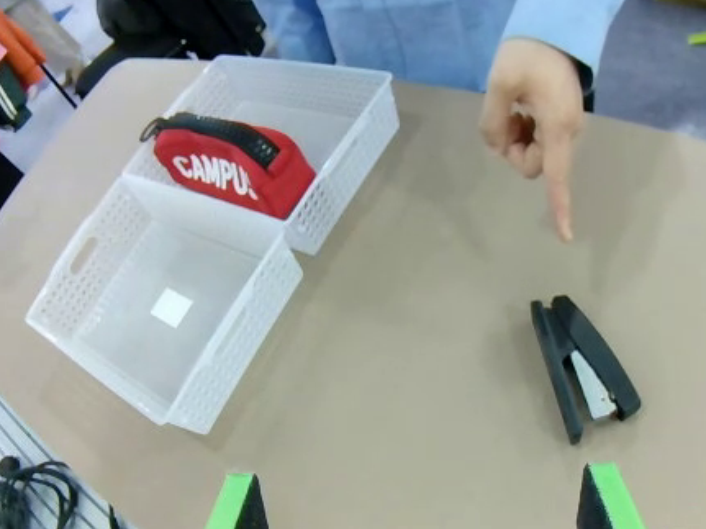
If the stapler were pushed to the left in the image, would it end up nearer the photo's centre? Yes
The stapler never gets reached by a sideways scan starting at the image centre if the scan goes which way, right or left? Left
